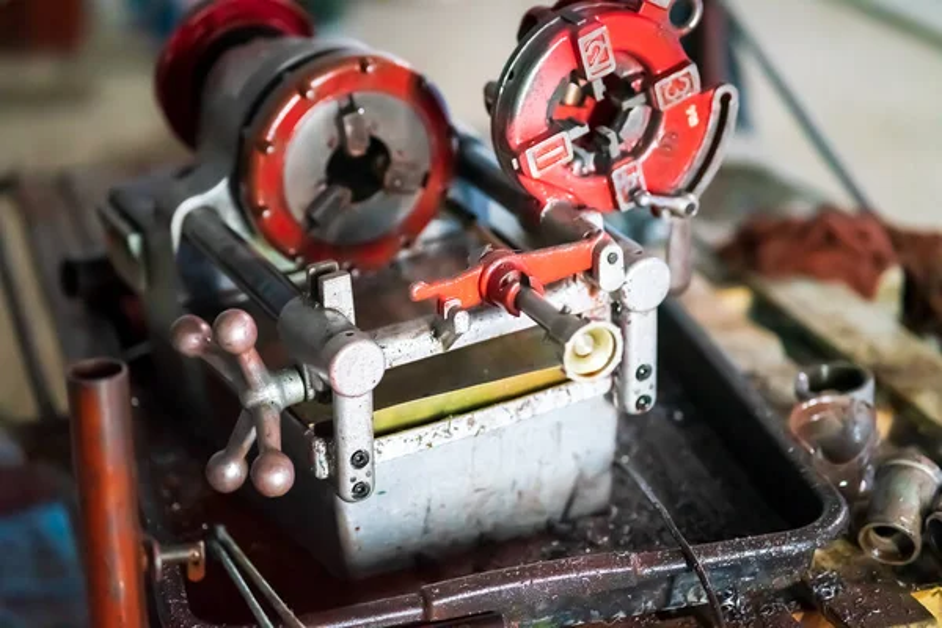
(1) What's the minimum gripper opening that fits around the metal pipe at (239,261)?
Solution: 0.1 ft
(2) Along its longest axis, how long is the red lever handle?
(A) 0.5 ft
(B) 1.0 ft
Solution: A
